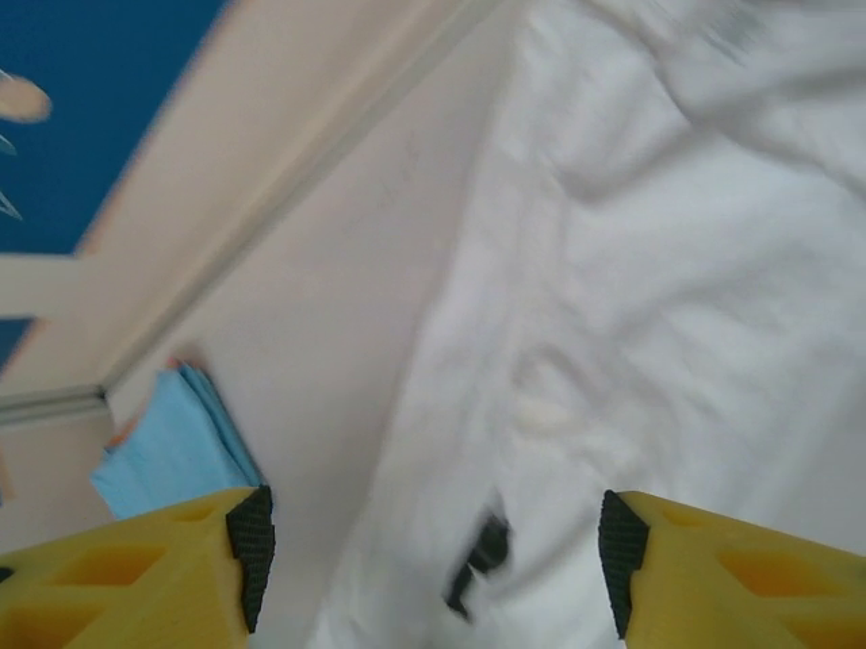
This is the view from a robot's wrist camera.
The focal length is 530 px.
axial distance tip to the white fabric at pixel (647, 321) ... 9 inches
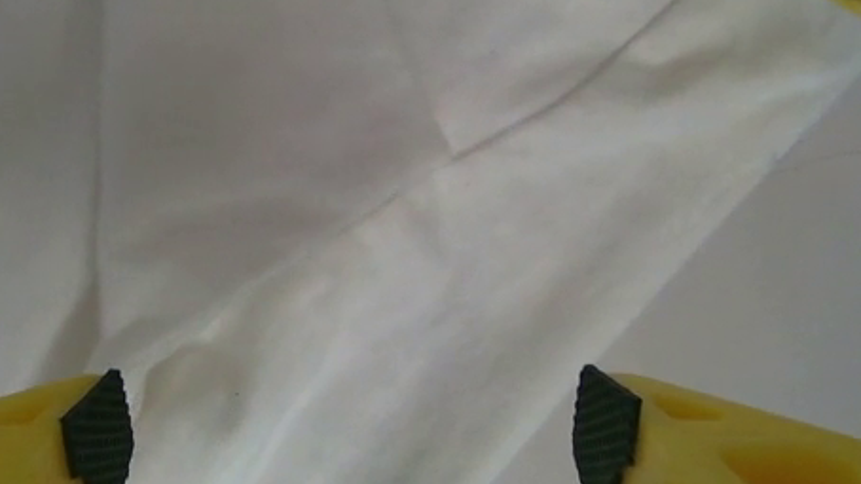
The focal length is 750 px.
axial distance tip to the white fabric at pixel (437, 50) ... 3 inches
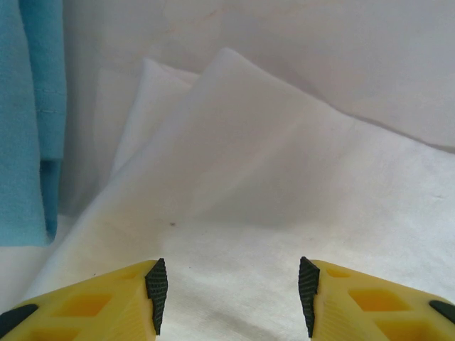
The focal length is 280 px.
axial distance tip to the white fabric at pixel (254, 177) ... 1 inch
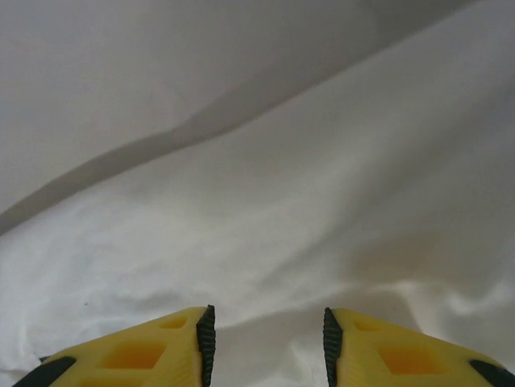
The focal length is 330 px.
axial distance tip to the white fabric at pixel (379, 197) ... 1 inch
